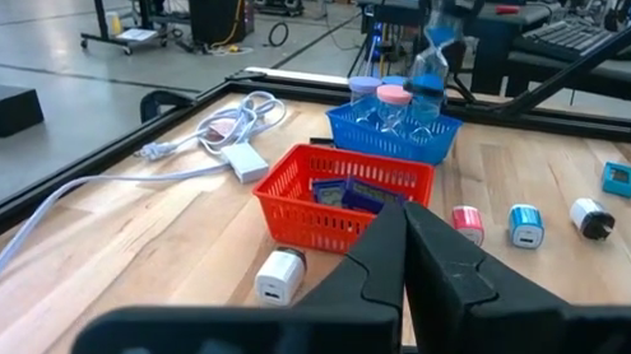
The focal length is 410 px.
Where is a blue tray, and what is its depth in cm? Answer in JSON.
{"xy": [357, 136], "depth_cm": 53.4}
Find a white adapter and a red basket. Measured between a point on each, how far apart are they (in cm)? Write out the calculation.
White adapter: at (278, 280), depth ≈ 31.0 cm
Red basket: at (309, 224), depth ≈ 36.4 cm
Difference in the image plane ≈ 3.6 cm
Depth difference = 36.4 - 31.0 = 5.4 cm
Distance = sqrt(difference in the image plane^2 + depth difference^2) = sqrt(3.6^2 + 5.4^2) = 6.5 cm
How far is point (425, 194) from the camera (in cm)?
39.3
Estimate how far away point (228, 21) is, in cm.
453.8
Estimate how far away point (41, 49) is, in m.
4.00
